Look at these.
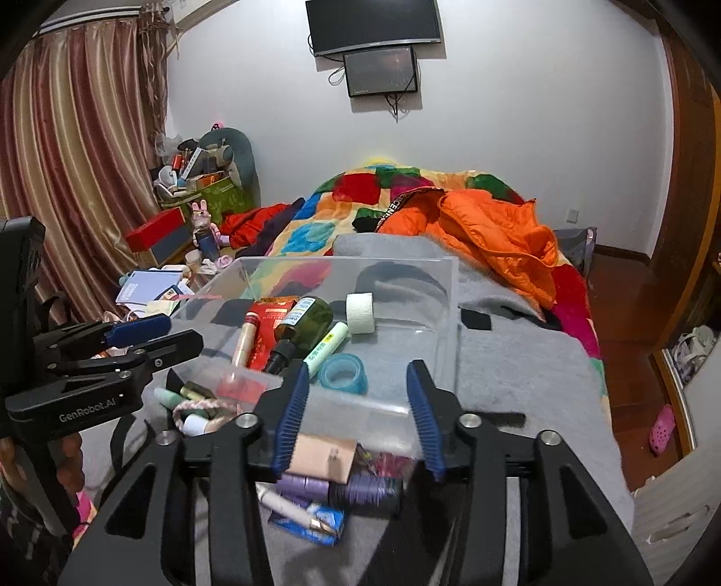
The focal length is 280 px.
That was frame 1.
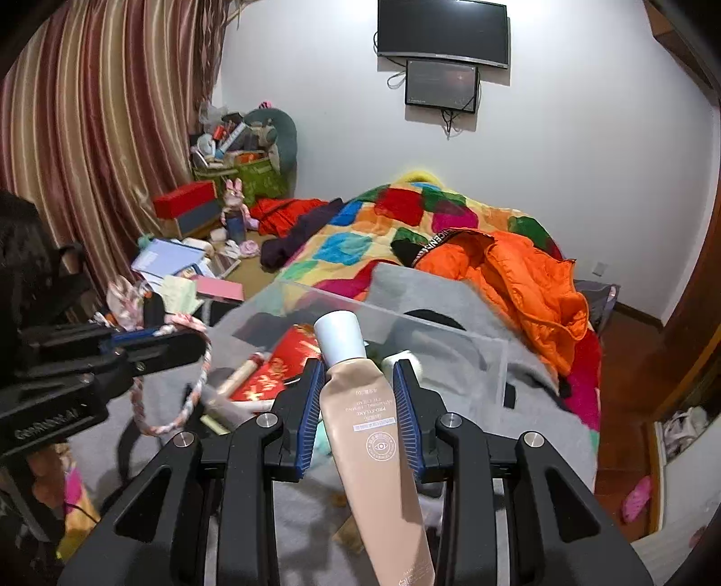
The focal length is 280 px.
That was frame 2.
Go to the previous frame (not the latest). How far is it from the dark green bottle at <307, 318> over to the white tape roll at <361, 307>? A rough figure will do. About 5 centimetres
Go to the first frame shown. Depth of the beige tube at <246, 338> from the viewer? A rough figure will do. About 28 centimetres
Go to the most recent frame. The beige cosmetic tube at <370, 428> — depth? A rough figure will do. About 10 centimetres
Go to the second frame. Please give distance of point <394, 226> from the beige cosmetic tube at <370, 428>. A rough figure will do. About 72 centimetres
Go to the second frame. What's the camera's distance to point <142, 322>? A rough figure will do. About 66 centimetres
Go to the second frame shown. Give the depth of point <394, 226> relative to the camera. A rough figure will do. About 77 centimetres
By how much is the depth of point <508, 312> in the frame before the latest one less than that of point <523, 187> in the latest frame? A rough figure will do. 96 centimetres
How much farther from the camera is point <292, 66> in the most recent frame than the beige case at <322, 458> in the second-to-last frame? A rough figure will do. 120 centimetres
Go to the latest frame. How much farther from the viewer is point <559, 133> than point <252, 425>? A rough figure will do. About 95 centimetres
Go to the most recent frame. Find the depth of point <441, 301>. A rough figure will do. About 40 centimetres
